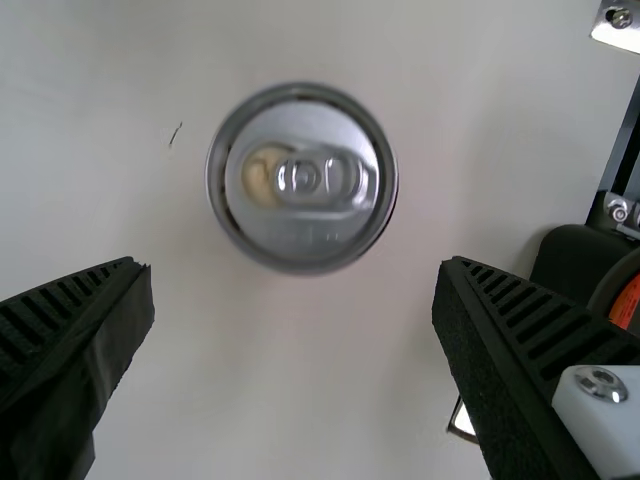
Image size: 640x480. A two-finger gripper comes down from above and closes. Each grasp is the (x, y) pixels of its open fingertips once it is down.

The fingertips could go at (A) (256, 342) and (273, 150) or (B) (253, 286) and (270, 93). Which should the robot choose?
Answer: B

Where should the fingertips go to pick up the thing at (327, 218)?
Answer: [[229, 262], [374, 124]]

